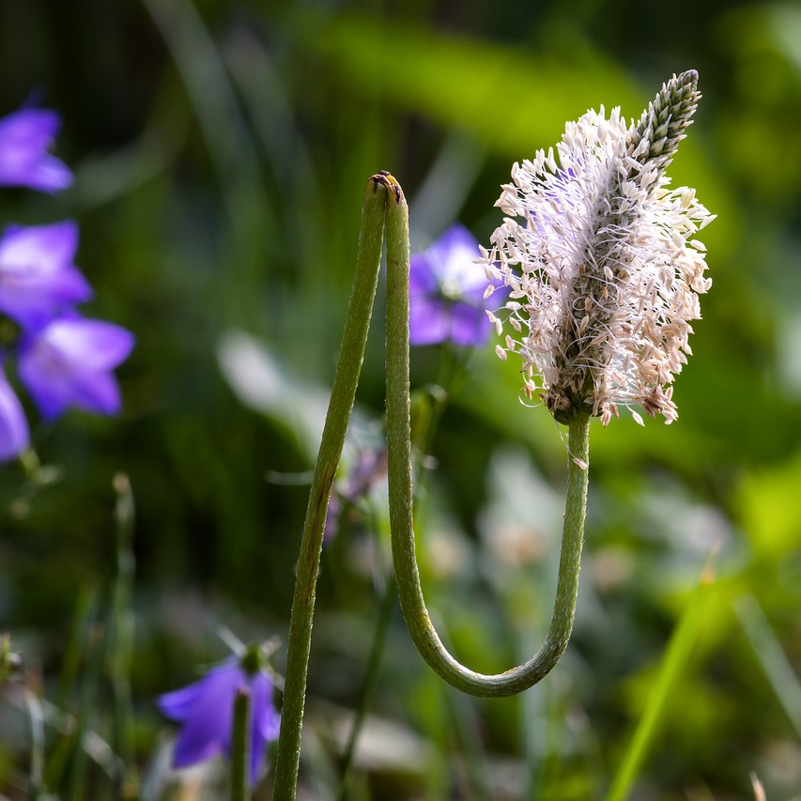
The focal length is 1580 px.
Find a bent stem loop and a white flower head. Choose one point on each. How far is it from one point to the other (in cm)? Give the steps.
Bent stem loop: pixel (405, 496), depth ≈ 17.7 cm
White flower head: pixel (604, 262), depth ≈ 18.4 cm
Offset in the image plane ≈ 3.5 cm
Depth offset = 18.4 - 17.7 = 0.7 cm
Distance = √(offset in the image plane² + depth offset²) = √(3.5² + 0.7²) = 3.6 cm
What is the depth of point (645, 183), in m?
0.183
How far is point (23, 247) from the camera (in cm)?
25.7
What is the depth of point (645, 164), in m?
0.182
